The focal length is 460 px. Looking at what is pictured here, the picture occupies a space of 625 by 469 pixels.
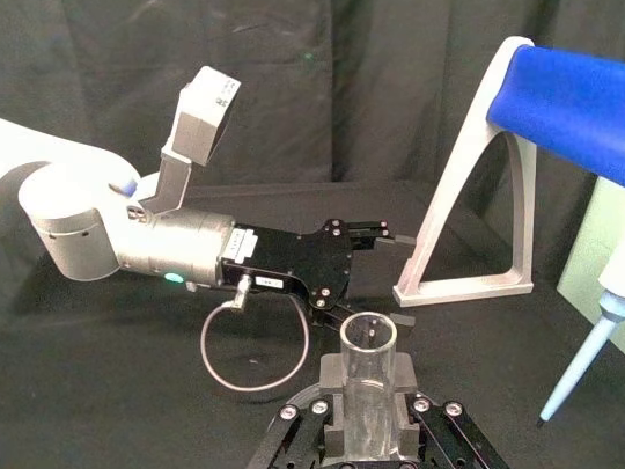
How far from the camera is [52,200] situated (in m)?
0.329

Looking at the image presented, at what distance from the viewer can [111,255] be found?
0.362 m

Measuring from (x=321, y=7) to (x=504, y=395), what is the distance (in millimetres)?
572

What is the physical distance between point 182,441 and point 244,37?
56.0cm

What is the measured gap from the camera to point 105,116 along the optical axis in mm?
728

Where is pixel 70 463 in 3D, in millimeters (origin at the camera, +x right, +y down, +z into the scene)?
(-170, 161, 331)

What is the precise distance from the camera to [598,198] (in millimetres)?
801

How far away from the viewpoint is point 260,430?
1.168 ft

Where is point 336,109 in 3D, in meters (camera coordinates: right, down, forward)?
(0.040, -0.210, 0.756)

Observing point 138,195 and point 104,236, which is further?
point 104,236

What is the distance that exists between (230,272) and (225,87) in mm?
146

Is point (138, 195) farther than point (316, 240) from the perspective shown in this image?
No

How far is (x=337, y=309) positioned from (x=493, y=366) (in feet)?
0.636

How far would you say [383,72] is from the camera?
28.79 inches

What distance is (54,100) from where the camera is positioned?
2.332 feet

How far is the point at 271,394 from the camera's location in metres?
0.386

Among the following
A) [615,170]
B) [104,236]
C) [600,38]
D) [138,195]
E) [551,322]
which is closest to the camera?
[615,170]

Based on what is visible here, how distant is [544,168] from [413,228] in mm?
325

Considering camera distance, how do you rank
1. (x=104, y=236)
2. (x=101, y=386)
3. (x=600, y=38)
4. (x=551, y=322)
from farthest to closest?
(x=600, y=38)
(x=551, y=322)
(x=101, y=386)
(x=104, y=236)

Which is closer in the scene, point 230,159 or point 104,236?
point 104,236

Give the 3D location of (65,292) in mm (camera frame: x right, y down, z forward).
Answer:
(-266, 62, 502)

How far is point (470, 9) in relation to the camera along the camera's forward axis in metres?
0.688

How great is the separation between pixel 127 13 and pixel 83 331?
464 mm
